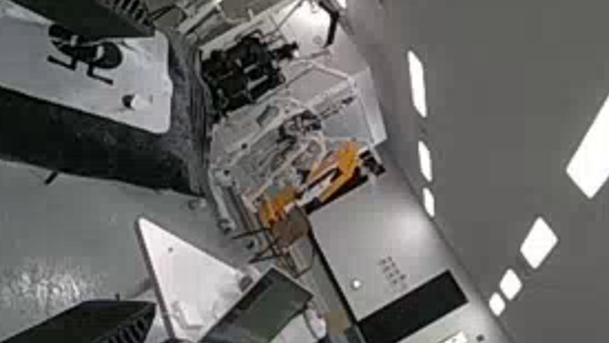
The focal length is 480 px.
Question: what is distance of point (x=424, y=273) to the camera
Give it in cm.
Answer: 869

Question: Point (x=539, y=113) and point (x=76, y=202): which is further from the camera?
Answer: point (x=539, y=113)

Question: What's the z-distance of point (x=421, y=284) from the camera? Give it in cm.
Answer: 869

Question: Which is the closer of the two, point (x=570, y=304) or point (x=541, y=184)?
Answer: point (x=541, y=184)

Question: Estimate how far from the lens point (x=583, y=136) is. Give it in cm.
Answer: 308

